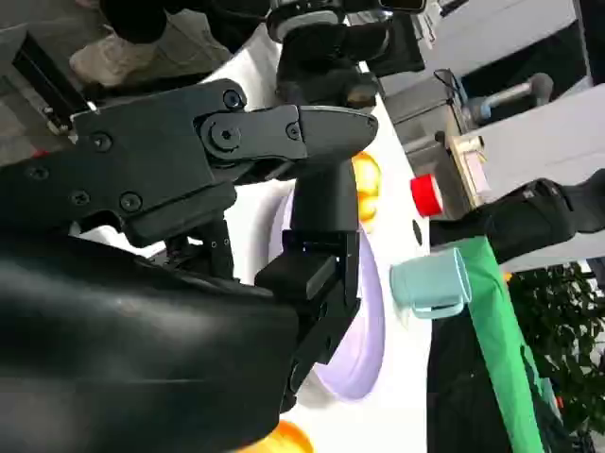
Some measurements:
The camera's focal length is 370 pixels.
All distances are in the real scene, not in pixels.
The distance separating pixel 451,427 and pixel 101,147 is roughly 890 millimeters.
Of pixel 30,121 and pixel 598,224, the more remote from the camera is pixel 598,224.
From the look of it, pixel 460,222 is 1403 millimeters from the camera.
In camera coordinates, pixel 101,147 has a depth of 66 millimeters.
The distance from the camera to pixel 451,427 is 766 millimeters.
